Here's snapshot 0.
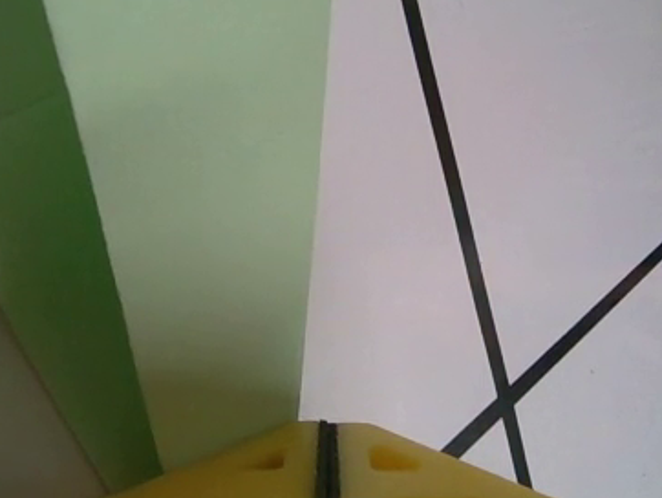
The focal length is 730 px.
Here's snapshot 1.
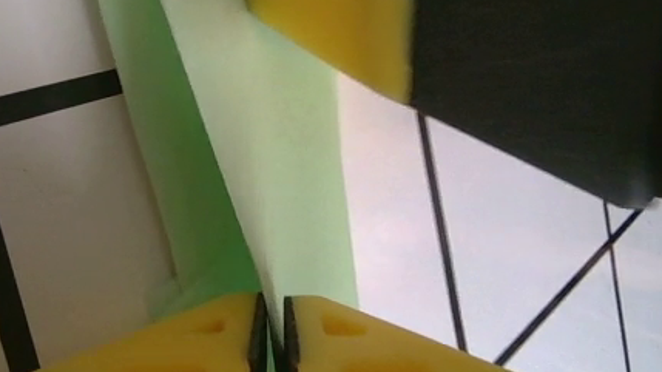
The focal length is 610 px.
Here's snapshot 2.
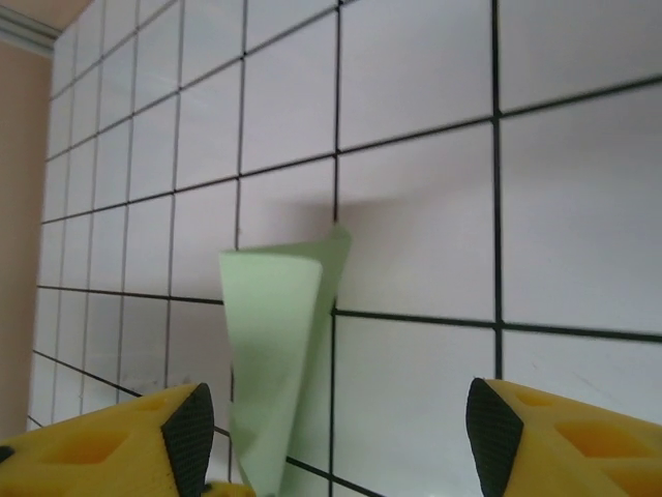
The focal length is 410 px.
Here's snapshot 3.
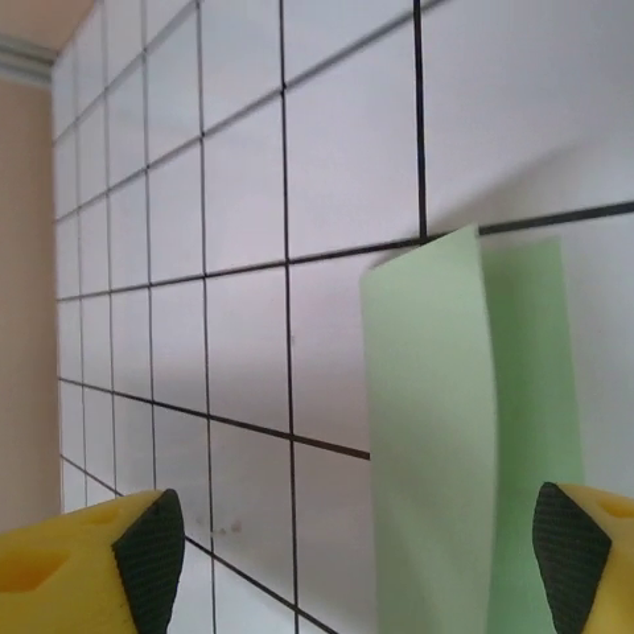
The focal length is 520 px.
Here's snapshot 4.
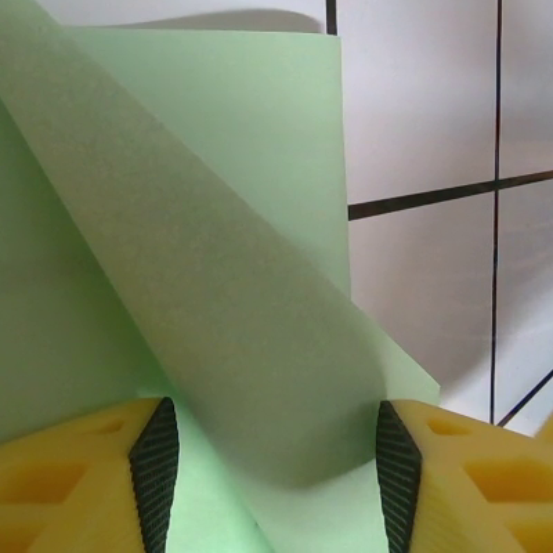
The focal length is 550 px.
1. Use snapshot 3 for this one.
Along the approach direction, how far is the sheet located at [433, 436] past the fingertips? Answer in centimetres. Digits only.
11.1
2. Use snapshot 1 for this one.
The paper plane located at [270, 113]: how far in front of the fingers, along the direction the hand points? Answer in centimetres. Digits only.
3.1
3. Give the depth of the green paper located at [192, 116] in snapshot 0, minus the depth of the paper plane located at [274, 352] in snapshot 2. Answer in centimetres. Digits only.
-16.0
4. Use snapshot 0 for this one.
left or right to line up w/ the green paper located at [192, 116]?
left
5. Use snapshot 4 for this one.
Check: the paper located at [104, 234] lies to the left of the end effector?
Yes
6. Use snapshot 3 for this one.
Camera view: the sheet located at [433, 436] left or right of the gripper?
right
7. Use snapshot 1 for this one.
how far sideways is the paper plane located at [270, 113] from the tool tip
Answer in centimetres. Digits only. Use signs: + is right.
-0.1
